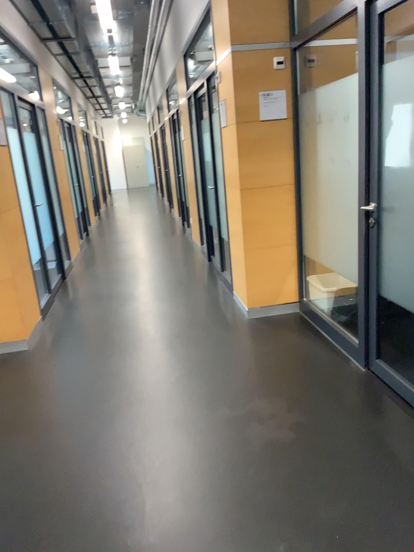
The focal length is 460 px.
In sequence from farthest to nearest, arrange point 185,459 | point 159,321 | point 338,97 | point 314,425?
point 159,321
point 338,97
point 314,425
point 185,459

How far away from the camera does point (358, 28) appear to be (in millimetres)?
2445

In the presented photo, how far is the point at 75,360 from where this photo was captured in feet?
11.1

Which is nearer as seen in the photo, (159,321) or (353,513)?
(353,513)

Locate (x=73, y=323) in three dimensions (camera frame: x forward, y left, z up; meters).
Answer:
(4.17, 1.22, -0.44)

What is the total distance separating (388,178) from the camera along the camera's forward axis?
97.0 inches

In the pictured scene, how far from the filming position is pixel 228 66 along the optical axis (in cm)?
342

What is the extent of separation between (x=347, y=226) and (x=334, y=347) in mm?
1031

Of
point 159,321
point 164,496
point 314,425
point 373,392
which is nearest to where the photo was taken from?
point 164,496

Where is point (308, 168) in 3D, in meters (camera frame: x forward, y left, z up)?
(3.66, -0.80, 0.84)

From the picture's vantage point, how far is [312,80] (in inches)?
140

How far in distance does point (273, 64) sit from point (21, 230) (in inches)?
93.6

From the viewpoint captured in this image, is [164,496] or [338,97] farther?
[338,97]

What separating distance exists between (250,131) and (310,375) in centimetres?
187

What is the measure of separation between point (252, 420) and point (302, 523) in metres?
0.73

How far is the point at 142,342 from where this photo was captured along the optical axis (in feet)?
11.9

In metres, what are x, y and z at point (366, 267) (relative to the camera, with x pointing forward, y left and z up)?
(2.67, -0.92, 0.04)

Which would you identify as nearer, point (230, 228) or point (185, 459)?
point (185, 459)

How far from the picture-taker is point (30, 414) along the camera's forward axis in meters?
2.71

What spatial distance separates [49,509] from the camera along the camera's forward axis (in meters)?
1.95

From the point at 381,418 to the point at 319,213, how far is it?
6.02 ft

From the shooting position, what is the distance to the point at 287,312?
395 cm

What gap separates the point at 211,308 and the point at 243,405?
1.73 m
